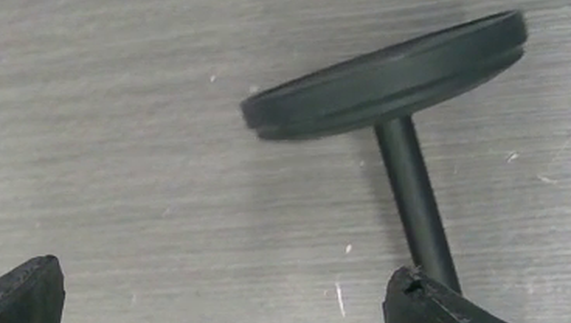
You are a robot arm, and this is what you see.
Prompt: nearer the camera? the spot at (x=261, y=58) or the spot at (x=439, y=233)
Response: the spot at (x=439, y=233)

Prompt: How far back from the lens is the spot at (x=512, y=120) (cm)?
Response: 31.8cm

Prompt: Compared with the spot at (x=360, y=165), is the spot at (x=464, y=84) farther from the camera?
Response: no

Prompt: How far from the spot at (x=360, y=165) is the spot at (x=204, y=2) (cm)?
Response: 11.3cm

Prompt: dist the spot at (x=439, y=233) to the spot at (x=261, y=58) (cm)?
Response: 12.4cm

